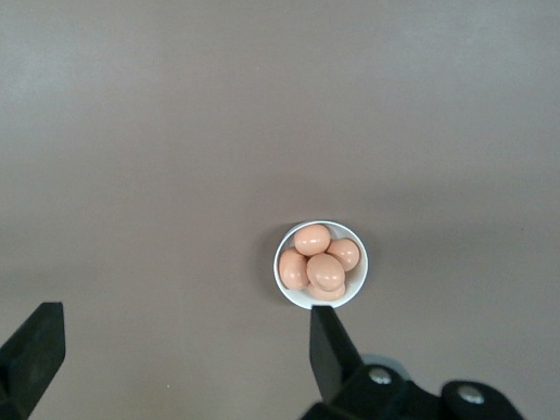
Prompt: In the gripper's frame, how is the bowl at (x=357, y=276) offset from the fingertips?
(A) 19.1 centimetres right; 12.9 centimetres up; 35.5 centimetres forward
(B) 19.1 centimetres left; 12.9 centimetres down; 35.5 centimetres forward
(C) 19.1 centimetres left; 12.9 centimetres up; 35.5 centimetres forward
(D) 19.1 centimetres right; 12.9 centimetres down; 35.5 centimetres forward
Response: (D) 19.1 centimetres right; 12.9 centimetres down; 35.5 centimetres forward

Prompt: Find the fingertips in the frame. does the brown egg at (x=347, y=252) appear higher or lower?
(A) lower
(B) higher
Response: (B) higher

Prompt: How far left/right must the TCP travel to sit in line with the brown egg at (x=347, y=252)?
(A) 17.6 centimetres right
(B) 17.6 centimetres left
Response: (A) 17.6 centimetres right

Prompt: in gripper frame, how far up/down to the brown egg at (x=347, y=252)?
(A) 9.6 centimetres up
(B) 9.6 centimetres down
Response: (B) 9.6 centimetres down

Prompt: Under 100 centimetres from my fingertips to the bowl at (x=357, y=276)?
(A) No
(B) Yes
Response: (B) Yes

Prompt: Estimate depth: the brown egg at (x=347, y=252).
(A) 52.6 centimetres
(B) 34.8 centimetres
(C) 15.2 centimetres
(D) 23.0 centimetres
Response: (A) 52.6 centimetres

